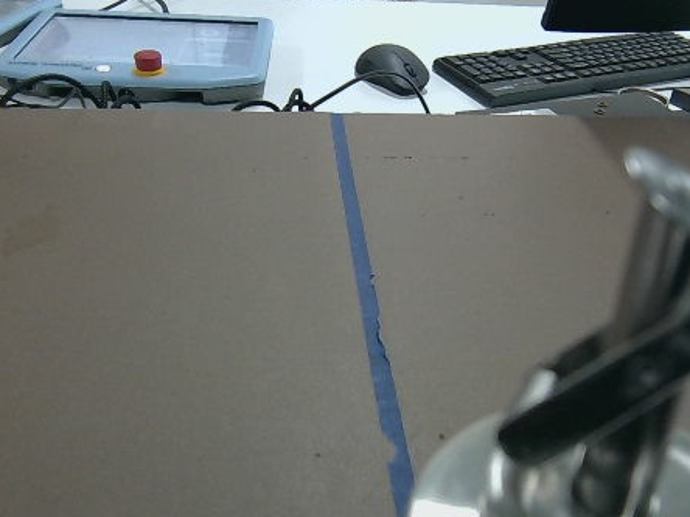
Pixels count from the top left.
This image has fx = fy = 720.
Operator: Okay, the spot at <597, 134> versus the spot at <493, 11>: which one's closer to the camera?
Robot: Should be the spot at <597, 134>.
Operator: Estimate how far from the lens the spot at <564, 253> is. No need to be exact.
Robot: 17 inches.
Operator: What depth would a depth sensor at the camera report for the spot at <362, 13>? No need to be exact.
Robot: It's roughly 45 inches from the lens.
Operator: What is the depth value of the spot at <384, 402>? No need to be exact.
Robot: Depth: 13 inches.
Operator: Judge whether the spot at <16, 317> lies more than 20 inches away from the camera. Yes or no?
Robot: no
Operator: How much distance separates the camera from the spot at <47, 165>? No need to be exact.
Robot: Around 19 inches.
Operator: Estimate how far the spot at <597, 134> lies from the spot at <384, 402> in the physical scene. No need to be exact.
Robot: Somewhere around 14 inches.
